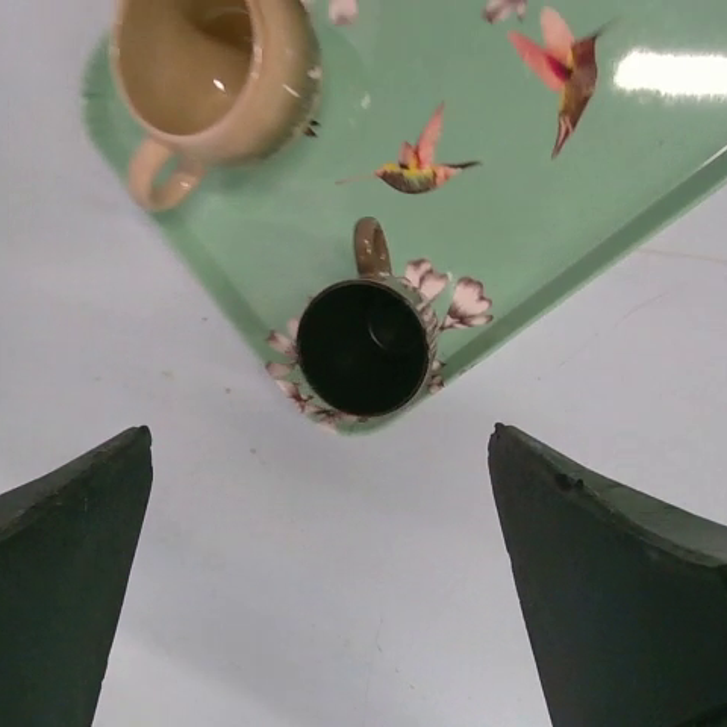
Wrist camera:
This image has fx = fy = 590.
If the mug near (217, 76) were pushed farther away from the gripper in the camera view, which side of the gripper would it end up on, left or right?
left

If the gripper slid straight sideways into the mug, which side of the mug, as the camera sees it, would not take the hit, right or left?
left

